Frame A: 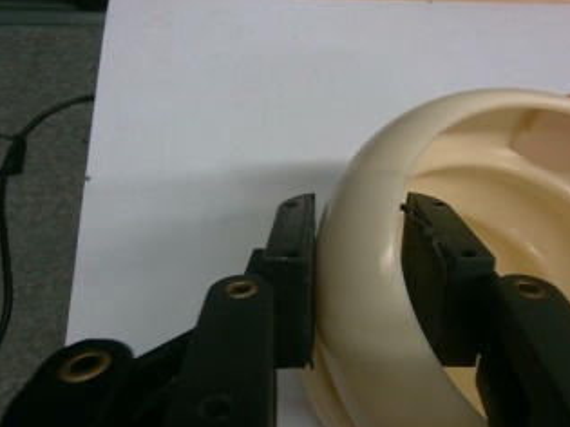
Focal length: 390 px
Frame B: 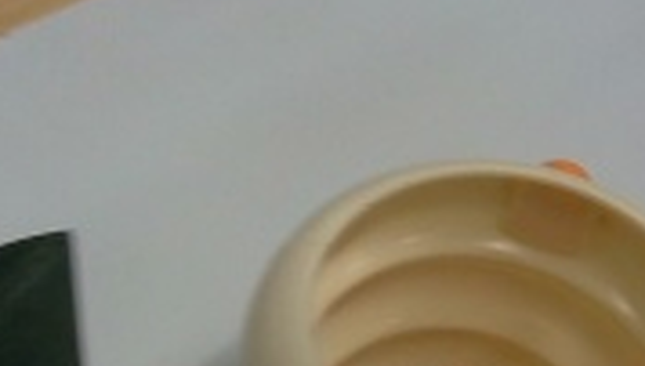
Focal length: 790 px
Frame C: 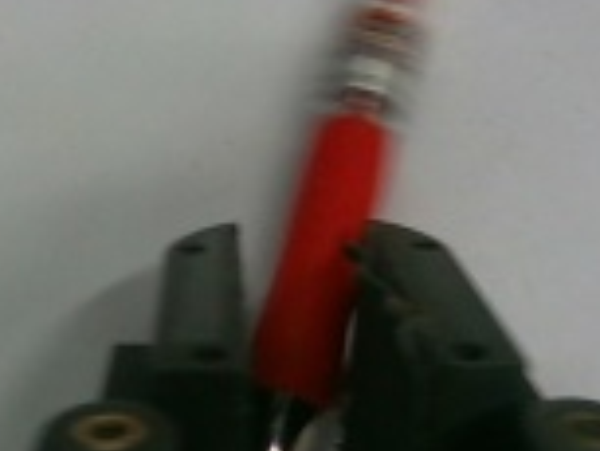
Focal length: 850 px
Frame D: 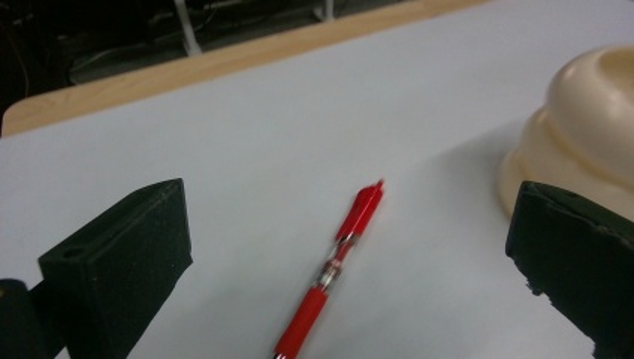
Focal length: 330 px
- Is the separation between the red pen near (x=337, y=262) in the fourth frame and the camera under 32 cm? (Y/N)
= Y
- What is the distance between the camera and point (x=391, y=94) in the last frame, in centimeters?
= 31.8
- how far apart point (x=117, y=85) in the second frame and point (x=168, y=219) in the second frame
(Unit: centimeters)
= 8.3
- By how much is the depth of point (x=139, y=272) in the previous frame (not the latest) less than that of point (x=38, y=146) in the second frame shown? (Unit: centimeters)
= 20.2
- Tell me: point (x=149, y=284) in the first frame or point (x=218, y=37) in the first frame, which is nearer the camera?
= point (x=149, y=284) in the first frame
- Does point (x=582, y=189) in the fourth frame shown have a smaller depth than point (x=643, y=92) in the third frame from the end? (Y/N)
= Y
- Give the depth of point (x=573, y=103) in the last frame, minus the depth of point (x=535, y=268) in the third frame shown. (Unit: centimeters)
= 4.0
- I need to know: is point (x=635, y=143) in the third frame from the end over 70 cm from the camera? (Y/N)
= N
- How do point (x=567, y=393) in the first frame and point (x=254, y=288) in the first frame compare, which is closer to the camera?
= point (x=567, y=393) in the first frame
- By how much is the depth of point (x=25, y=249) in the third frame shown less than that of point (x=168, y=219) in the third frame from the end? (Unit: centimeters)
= 17.7
